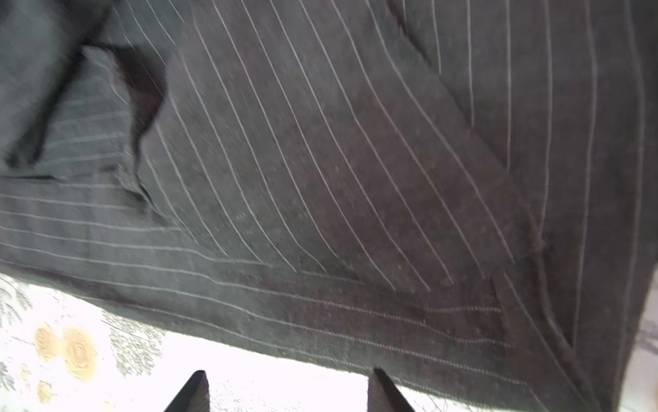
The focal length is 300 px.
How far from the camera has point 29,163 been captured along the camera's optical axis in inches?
7.68

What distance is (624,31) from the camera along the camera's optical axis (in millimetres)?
112

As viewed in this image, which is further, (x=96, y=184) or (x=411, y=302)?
(x=96, y=184)

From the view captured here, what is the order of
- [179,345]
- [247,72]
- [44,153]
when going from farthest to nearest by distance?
1. [44,153]
2. [179,345]
3. [247,72]

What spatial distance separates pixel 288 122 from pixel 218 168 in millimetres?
38

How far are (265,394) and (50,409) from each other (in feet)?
0.64

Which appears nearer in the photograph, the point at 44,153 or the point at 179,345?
the point at 179,345

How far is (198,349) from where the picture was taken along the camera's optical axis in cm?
16.8

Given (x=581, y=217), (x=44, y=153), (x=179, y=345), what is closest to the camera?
(x=581, y=217)

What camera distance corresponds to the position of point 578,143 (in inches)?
4.49

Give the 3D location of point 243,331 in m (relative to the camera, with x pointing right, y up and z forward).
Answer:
(-0.047, -0.063, 0.156)

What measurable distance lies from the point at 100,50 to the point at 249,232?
141 mm

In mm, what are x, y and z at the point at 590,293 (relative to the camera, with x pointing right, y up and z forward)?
(87, -28, 115)

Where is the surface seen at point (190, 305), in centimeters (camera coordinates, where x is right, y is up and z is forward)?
(-7.9, -5.3, 16.2)

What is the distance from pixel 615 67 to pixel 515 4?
0.04m

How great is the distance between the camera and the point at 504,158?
0.394 feet

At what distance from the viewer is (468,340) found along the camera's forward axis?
127 mm

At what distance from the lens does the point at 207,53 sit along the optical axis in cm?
13.8

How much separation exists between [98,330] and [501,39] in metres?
0.27

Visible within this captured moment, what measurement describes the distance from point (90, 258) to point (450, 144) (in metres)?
0.22

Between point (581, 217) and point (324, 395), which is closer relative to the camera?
point (581, 217)

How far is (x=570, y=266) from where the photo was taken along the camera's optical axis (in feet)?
0.38

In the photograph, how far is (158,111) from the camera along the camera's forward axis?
147mm
